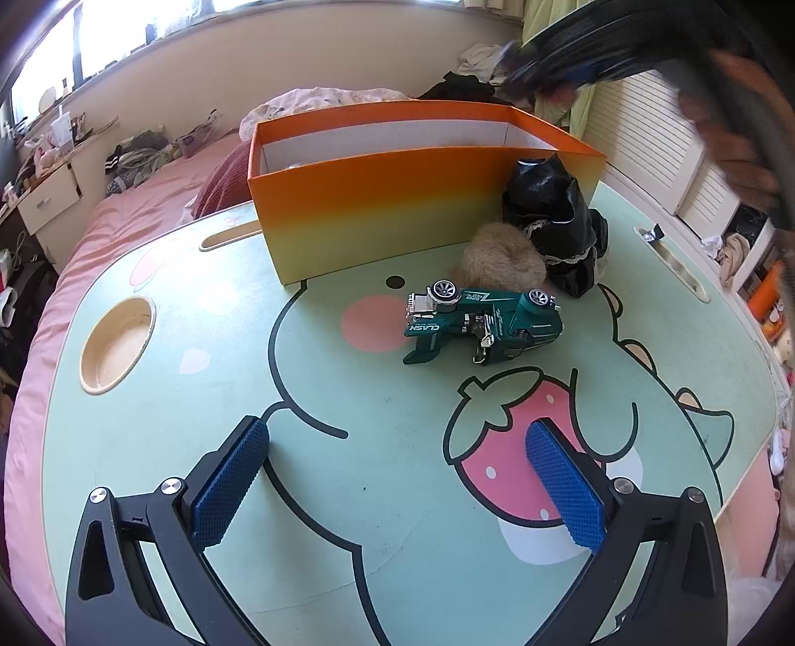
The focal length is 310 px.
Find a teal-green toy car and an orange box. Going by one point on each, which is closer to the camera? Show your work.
Teal-green toy car: at (485, 323), depth ≈ 11.9 cm
Orange box: at (398, 199), depth ≈ 14.3 cm
Comparison: 11.9 < 14.3
Closer: teal-green toy car
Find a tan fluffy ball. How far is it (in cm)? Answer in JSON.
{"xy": [502, 261], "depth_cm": 13.3}
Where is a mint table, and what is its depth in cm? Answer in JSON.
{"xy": [348, 497], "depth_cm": 9.6}
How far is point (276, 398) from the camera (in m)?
0.120
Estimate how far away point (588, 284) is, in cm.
15.1
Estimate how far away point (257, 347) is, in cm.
13.5
